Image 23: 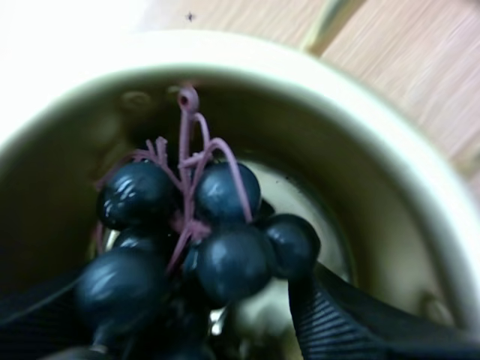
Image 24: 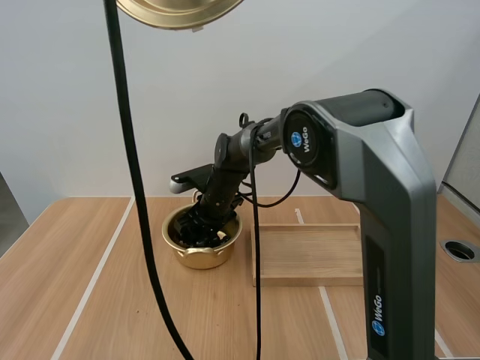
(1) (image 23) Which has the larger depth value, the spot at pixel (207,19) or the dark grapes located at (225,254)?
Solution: The spot at pixel (207,19), it's more distant.
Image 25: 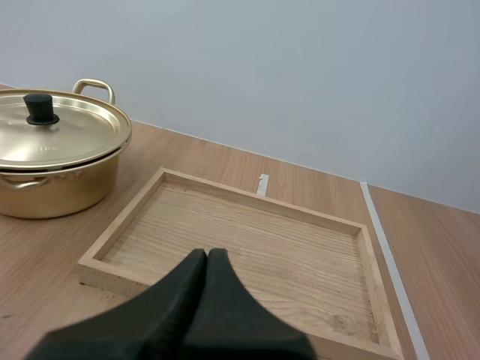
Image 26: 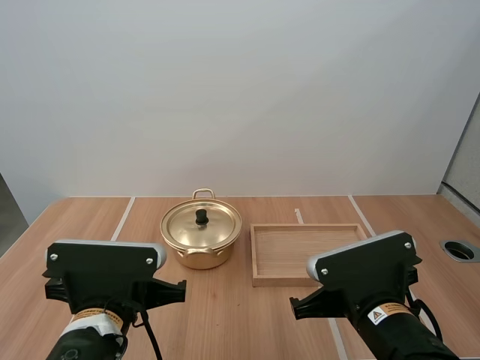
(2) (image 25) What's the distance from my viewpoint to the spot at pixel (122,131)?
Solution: That's 31.1 cm.
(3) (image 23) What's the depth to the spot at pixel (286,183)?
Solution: Looks like 13.7 cm.
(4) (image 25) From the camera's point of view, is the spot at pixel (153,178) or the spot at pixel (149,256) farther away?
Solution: The spot at pixel (153,178) is farther.
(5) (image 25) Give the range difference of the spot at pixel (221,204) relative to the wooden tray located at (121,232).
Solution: The spot at pixel (221,204) is farther by 7.2 cm.
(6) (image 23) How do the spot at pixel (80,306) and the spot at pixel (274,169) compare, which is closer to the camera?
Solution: Should be the spot at pixel (80,306).
